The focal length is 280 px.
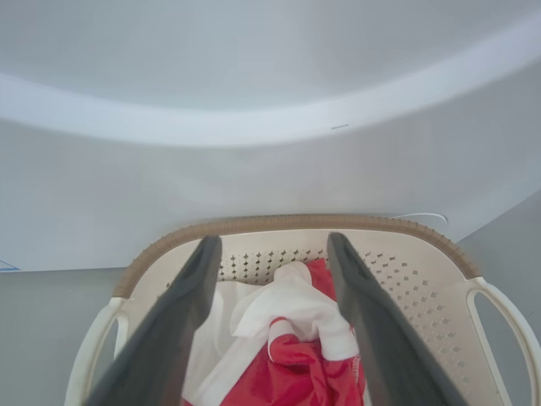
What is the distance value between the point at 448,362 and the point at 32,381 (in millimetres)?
407

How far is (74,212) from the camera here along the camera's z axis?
209 mm

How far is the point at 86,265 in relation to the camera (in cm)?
30.1

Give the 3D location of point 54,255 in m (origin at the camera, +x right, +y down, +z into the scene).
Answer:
(-0.216, 0.052, 0.272)

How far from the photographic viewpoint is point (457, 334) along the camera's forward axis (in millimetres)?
207

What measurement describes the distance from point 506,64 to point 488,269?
398mm

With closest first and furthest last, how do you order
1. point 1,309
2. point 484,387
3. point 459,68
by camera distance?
1. point 459,68
2. point 484,387
3. point 1,309

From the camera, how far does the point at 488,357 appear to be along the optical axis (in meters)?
0.184

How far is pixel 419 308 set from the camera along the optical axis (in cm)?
23.8

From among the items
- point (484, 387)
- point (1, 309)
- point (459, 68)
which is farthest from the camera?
point (1, 309)

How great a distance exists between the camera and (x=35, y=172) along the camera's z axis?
0.553ft

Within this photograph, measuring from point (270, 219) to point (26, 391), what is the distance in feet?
1.055

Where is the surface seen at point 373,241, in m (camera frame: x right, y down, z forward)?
(0.090, 0.033, 0.239)

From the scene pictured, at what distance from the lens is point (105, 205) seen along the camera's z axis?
0.205 meters

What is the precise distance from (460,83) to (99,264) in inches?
13.80

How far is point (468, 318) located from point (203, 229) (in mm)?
216

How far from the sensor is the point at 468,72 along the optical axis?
132 mm

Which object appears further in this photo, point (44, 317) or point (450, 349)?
point (44, 317)

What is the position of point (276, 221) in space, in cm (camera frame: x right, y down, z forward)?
(0.6, 1.5, 23.1)

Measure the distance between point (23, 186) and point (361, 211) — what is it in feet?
0.823

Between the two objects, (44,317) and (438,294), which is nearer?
(438,294)

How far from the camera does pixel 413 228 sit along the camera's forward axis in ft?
0.728
